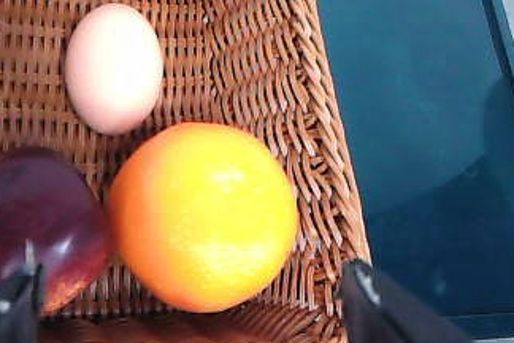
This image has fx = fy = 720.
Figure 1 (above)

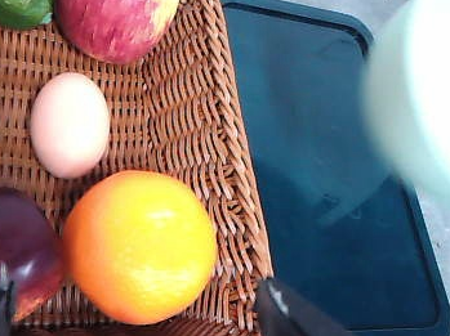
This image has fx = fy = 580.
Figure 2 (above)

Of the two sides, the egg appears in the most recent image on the left.
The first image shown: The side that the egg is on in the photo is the left.
